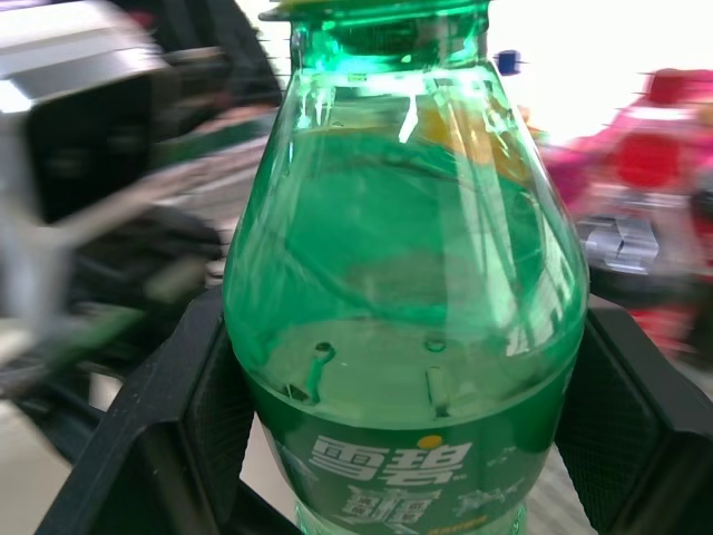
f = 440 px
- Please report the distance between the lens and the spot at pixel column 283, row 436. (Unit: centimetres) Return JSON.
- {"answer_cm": 6.6}
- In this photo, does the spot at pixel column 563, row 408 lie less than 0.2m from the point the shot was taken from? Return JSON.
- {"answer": true}
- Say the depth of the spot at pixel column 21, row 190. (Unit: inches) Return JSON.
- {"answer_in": 4.1}
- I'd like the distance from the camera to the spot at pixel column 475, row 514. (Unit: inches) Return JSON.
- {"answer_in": 2.7}
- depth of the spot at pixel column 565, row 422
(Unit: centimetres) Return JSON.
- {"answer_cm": 7.5}
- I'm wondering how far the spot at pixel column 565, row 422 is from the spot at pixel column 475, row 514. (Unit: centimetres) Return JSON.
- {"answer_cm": 2.2}
